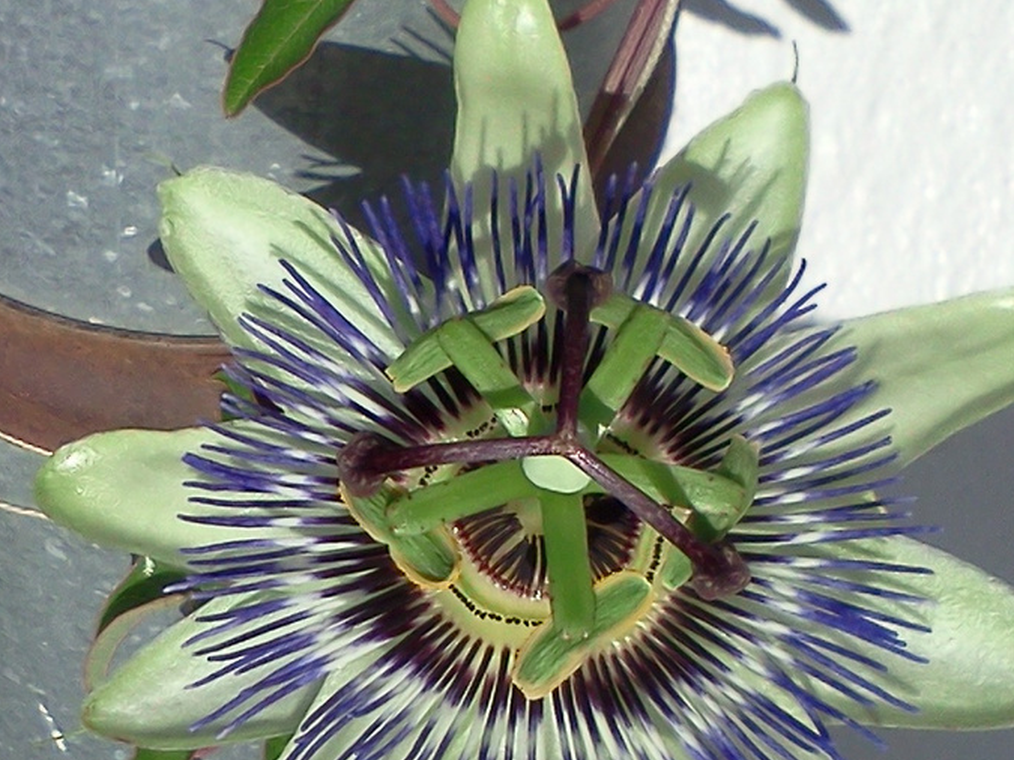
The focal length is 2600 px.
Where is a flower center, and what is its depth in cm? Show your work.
Position in the image: (553, 479)
Edges: (514, 681), (601, 277)
Size in the image = √((601 - 514)² + (681 - 277)²) = 413 px
Actual size ≈ 3.3 cm
Distance from the camera = focal length × actual size / size in the image = 2600 × 3.3 / 413 = 20.8 cm
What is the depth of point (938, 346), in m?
0.205
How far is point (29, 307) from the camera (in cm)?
22.2
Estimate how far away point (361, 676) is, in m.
0.230
